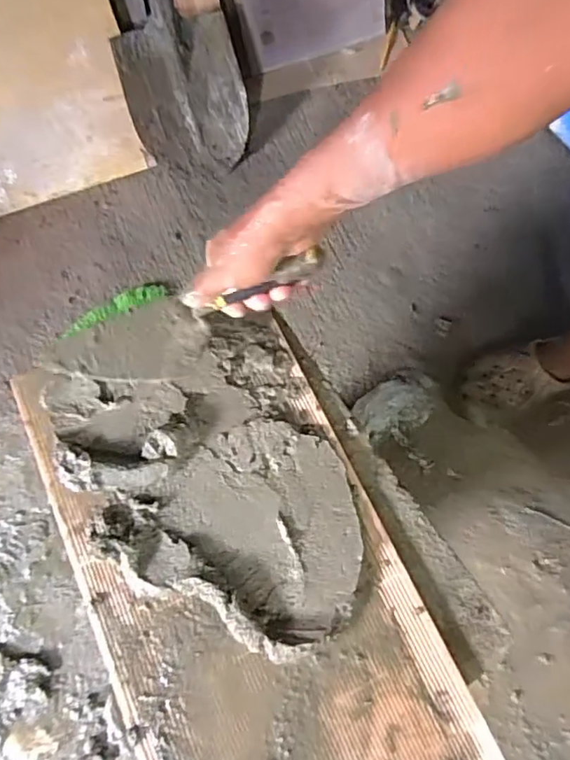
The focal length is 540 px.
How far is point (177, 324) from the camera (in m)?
0.515
